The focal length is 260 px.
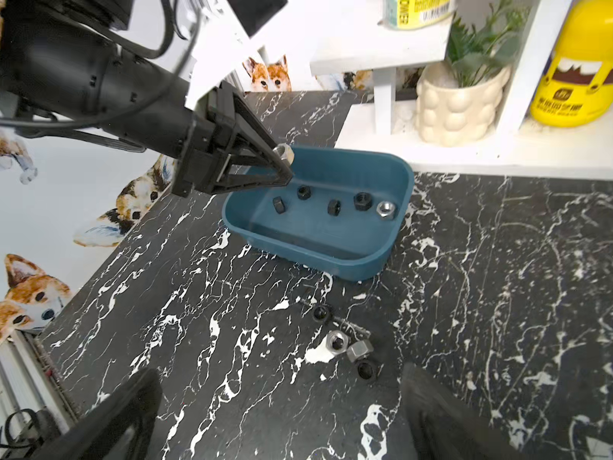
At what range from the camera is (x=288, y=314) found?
329 millimetres

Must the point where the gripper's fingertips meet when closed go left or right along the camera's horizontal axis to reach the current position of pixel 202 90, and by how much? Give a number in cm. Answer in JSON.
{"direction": "left", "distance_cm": 7.0}

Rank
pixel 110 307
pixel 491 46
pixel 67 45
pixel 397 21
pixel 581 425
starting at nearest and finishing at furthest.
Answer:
pixel 67 45 → pixel 581 425 → pixel 397 21 → pixel 491 46 → pixel 110 307

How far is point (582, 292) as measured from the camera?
0.898ft

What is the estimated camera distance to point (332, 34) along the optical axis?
373mm

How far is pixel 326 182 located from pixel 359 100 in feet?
0.773

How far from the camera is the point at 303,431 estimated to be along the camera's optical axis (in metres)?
0.255

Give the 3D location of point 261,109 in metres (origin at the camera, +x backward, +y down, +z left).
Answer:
(-0.660, -0.291, 0.120)

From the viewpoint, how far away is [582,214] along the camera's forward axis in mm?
317

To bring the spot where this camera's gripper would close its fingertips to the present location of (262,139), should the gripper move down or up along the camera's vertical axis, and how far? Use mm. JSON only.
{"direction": "up", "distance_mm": 132}

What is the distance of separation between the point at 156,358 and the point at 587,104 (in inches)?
24.18

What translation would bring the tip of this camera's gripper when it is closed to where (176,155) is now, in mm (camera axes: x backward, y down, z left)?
(-113, -110, 101)

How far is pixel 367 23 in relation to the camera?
1.175 feet

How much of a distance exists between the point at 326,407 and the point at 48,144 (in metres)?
0.603

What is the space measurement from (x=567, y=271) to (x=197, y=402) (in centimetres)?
42.1

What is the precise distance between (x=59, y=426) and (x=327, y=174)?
1.671 ft

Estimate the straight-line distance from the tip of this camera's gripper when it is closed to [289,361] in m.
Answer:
0.221

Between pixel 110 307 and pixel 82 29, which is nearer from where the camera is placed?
pixel 82 29

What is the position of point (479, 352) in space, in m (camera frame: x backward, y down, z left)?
(-0.263, 0.110, -0.165)

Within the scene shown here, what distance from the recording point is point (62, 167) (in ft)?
1.472

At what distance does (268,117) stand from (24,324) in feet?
2.126

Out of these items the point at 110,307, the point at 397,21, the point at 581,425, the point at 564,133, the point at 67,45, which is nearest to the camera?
the point at 67,45

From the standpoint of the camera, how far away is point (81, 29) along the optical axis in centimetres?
15.7

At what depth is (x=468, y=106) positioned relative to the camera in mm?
349

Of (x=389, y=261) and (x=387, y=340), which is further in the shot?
(x=389, y=261)

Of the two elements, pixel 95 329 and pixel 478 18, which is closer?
pixel 478 18

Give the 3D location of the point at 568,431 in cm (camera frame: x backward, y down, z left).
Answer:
(-22.1, 14.8, -20.4)
